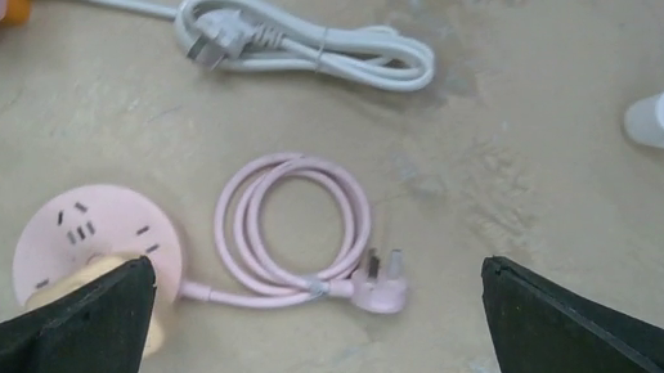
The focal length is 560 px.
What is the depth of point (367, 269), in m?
0.365
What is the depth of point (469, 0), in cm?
41.9
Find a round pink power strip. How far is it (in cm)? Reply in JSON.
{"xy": [101, 220], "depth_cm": 34.3}
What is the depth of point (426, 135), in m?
0.401
